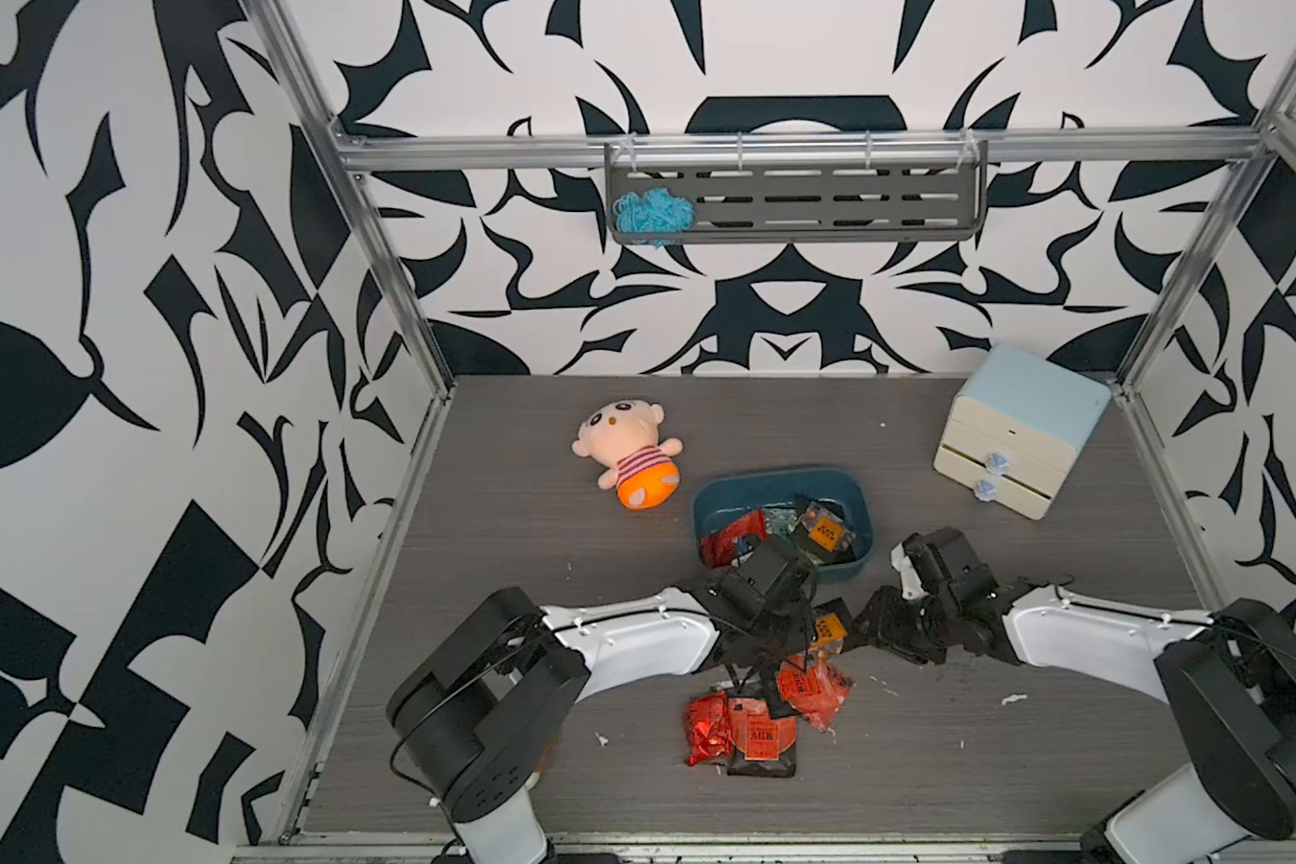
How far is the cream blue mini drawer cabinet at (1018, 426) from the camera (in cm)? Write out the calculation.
Actual size ≈ 20.6 cm
Endpoints: (982, 492), (1055, 361)
Apparent size = √((1055 - 982)² + (492 - 361)²) = 150 px
Focal length ≈ 730 px
Distance from the camera = focal length · actual size / apparent size = 730 · 20.6 / 150 = 100.3 cm
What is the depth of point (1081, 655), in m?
0.591
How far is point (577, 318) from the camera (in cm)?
117.1
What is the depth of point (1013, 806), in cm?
81.1
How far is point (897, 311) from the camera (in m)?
1.165
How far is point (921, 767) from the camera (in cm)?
84.2
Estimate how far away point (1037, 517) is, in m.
1.036
